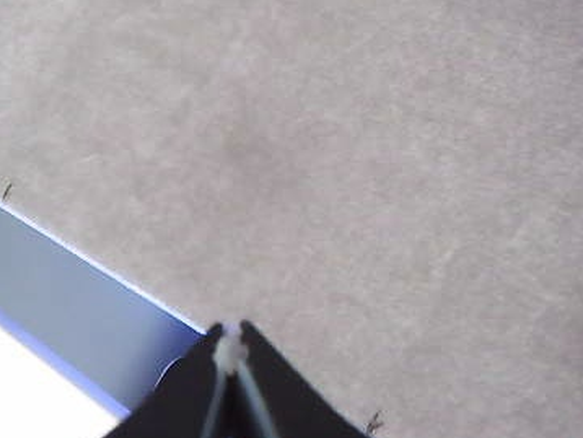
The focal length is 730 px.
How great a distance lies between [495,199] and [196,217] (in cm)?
12.9

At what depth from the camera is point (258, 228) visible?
0.322m

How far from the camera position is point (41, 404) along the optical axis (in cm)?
33.2

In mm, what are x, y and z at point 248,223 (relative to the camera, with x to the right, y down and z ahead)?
(-19, 2, 324)

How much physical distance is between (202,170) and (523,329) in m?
0.152

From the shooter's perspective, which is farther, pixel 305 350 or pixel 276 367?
pixel 305 350

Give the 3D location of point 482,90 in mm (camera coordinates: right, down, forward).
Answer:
(78, -53, 307)

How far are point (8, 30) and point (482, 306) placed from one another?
28.6cm

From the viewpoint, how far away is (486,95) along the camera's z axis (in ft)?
1.005

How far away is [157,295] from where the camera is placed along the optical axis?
0.329 m

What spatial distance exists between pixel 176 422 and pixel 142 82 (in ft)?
0.944

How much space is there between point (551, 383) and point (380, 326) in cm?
6.4

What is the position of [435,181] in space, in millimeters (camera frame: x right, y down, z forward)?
(58, -15, 304)

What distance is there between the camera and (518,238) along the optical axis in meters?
0.290

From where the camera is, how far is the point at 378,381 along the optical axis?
293 mm

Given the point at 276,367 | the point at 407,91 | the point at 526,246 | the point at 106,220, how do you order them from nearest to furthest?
the point at 276,367
the point at 526,246
the point at 407,91
the point at 106,220

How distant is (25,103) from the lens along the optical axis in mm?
377

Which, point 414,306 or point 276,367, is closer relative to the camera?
point 276,367

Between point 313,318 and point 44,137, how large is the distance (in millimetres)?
171

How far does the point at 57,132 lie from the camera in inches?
14.43

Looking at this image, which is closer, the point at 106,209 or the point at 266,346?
the point at 266,346

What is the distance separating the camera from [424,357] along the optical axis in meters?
0.290

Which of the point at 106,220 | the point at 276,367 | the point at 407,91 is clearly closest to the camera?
the point at 276,367
